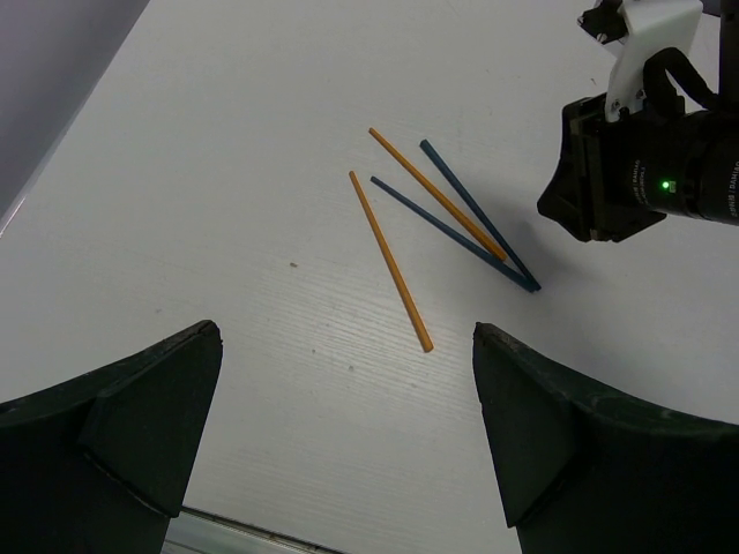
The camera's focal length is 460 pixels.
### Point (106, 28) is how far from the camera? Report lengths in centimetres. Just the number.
48.8

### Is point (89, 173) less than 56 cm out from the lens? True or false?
True

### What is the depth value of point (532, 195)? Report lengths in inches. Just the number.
17.8

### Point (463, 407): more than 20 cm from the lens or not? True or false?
True

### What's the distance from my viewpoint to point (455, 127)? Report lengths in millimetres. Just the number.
472

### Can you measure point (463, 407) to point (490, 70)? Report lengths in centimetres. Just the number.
36.9

